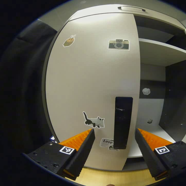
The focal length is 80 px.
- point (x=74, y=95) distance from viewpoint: 19.1 cm.
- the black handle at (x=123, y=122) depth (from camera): 13.0 cm.
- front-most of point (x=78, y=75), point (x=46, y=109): Point (x=78, y=75).
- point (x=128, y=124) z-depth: 12.8 cm.
